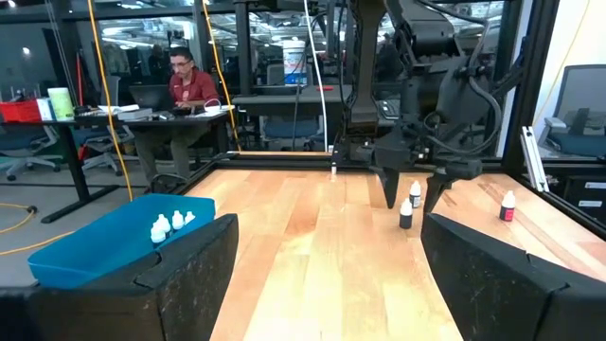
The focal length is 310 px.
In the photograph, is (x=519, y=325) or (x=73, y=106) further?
(x=73, y=106)

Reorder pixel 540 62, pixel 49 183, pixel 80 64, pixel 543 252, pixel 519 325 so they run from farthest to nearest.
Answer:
pixel 80 64 → pixel 49 183 → pixel 540 62 → pixel 543 252 → pixel 519 325

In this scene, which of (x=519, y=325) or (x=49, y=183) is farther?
(x=49, y=183)

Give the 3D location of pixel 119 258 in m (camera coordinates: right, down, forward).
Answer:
(-0.259, 0.118, 0.423)

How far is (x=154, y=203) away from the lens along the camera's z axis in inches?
17.82

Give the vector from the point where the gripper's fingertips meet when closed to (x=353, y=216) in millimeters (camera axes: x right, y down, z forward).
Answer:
(72, 55, 418)

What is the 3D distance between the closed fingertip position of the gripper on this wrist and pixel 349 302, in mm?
262

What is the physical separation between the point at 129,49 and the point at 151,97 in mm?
1554

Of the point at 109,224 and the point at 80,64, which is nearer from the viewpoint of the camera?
the point at 109,224

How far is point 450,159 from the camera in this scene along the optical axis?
0.412 metres

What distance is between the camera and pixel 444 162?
16.42 inches

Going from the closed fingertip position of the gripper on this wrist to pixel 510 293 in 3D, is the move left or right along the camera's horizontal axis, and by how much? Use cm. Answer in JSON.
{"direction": "right", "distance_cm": 3.5}

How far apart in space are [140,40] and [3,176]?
187.9cm

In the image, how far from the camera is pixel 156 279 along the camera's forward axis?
0.061 meters

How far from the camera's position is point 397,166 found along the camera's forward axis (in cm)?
42.3

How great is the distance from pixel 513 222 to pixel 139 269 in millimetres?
575

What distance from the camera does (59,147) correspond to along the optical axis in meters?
3.101

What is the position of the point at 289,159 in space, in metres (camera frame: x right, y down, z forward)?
(-0.044, -0.037, 0.821)

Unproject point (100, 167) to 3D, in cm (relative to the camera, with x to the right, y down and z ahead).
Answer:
(-211.4, -6.4, 313.6)

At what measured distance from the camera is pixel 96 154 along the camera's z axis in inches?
125.04

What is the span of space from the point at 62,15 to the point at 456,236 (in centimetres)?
426.0

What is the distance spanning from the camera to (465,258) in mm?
82

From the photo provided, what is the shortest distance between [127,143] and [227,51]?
1322 mm

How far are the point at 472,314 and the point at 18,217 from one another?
300.7 centimetres

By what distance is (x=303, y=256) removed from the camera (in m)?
0.421

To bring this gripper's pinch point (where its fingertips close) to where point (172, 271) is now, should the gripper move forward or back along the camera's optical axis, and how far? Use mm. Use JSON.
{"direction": "back", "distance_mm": 44}

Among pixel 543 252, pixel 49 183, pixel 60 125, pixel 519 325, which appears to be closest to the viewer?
pixel 519 325
